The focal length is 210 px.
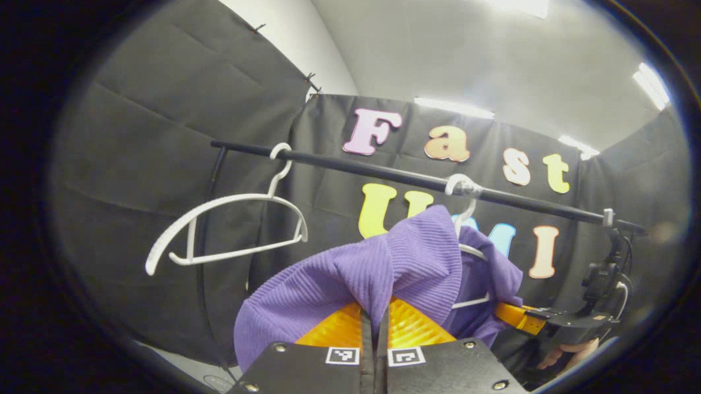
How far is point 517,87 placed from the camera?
1571mm

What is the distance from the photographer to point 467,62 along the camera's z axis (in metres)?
1.605

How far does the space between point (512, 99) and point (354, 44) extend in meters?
2.168

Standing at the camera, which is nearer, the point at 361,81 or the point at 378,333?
the point at 378,333

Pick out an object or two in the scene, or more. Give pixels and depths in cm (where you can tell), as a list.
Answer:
- empty white hanger [224,228]
- black rail [409,177]: 26.6 cm
- purple ribbed garment [369,277]: 11.7 cm

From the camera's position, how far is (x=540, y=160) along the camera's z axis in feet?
2.740

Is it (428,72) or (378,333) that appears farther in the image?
(428,72)

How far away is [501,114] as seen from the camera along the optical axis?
7.390 feet

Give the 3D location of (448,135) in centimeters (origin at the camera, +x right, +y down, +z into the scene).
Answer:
(52.7, -38.0, 100.4)

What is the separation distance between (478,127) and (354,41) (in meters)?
1.948

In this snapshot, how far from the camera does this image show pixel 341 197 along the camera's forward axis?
3.239 ft

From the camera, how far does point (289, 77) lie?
3.688 ft

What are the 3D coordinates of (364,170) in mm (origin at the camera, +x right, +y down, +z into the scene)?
(19, -42, 283)

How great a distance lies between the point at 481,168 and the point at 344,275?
1.059 m

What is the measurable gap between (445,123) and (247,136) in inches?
42.73

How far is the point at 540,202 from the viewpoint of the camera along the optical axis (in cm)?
20.7

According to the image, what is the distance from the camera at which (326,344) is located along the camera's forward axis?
72 mm

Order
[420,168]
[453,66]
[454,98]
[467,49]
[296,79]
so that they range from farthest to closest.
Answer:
1. [454,98]
2. [453,66]
3. [467,49]
4. [296,79]
5. [420,168]
